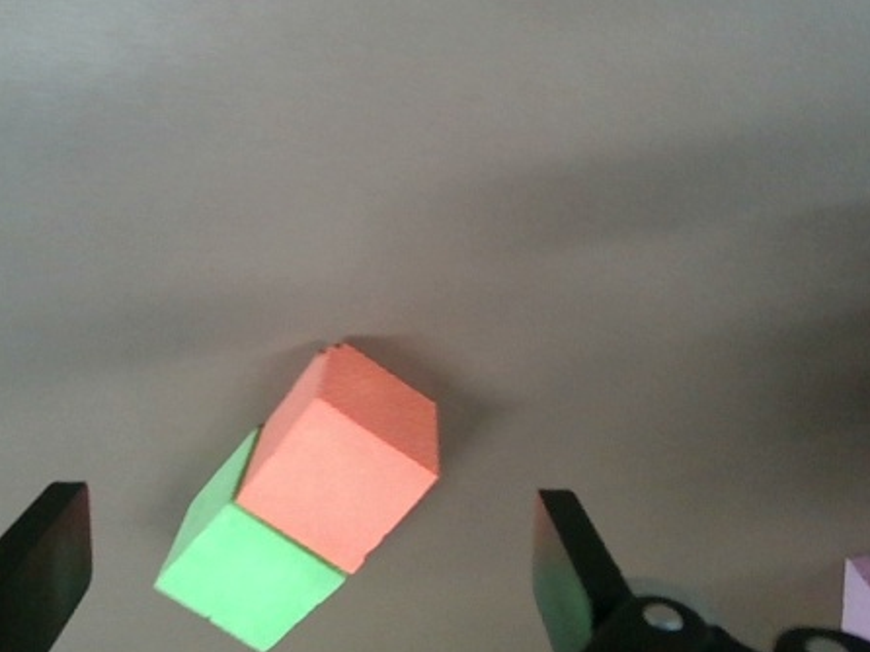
**With the camera held level facing south, which way from centre lies the green cube at pixel (x=240, y=574), west or east?**
east

**Which way should the camera pan to bring the green cube at pixel (x=240, y=574) to the middle of the frame: right or left?**
left

